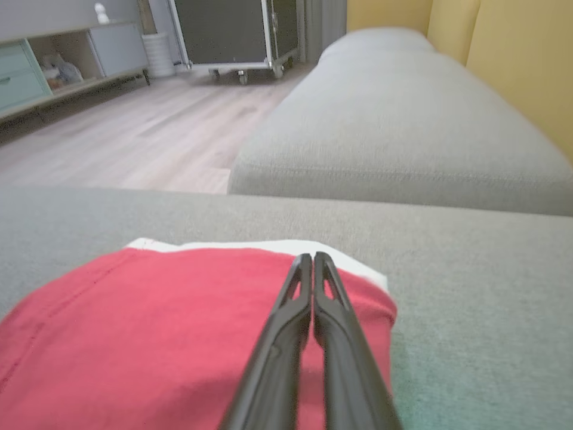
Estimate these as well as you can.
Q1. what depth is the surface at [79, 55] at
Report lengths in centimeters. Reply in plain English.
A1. Depth: 224.1 cm.

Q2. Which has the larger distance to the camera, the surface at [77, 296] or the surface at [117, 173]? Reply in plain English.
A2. That would be the surface at [117, 173].

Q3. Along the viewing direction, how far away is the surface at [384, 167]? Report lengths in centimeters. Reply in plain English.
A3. Its depth is about 43.4 cm.

